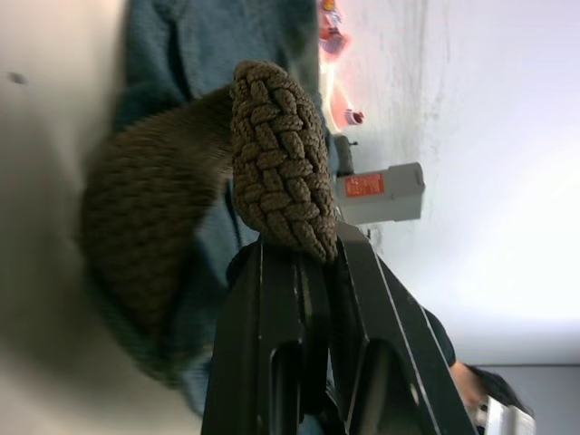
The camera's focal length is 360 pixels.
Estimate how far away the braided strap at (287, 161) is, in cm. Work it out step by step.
Physical span ≈ 2.0 cm
Edges: (233, 163), (327, 160)
Span in the image = √((327 − 233)² + (163 − 160)²) = 94 px
Depth = focal length × physical span ÷ span in the image = 360 × 2.0 ÷ 94 = 7.7 cm
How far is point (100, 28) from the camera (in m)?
0.108
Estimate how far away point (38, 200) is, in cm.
8.4
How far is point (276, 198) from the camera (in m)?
0.069
